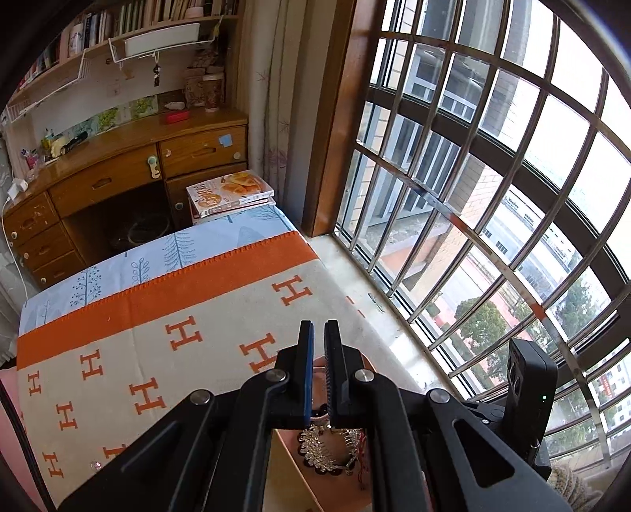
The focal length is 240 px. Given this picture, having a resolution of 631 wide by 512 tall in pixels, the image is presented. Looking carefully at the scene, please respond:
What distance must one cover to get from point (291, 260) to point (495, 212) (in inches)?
17.20

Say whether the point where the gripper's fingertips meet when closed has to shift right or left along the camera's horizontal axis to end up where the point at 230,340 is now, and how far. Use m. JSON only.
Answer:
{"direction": "left", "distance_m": 0.111}

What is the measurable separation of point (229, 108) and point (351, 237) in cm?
77.8

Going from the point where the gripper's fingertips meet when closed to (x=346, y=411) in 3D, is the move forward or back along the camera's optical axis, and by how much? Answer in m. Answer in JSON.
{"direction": "back", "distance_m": 0.065}

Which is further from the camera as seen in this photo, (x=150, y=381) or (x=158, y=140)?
(x=158, y=140)

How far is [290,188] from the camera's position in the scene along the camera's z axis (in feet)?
3.259

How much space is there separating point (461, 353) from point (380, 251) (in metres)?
0.422

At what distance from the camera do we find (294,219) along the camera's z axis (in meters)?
1.052

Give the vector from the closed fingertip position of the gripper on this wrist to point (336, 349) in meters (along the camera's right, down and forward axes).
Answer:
(0.009, -0.002, -0.036)

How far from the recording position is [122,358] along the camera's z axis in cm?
24.6

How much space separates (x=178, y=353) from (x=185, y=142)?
0.742 meters

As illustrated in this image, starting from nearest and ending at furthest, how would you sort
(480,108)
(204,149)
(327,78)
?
1. (480,108)
2. (327,78)
3. (204,149)

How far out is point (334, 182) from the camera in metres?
0.819

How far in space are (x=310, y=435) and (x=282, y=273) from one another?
24.4 centimetres

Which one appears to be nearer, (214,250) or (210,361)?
(210,361)

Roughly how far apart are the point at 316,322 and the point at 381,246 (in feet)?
1.670

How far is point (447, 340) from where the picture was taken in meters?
0.630

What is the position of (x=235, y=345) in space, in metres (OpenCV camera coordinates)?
(-0.104, 0.103, 0.297)

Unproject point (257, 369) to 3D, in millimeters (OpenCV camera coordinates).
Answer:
(-71, 128, 281)

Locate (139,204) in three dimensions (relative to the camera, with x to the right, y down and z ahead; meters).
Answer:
(-0.714, -0.260, 0.781)

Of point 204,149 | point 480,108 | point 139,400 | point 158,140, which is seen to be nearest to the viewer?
point 139,400

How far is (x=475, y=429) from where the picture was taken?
43 mm

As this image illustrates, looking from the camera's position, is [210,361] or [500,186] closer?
[210,361]

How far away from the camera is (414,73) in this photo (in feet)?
1.461

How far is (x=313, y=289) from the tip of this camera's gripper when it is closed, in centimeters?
24.3

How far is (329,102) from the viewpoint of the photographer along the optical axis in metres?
0.599

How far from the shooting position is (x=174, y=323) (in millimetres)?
300
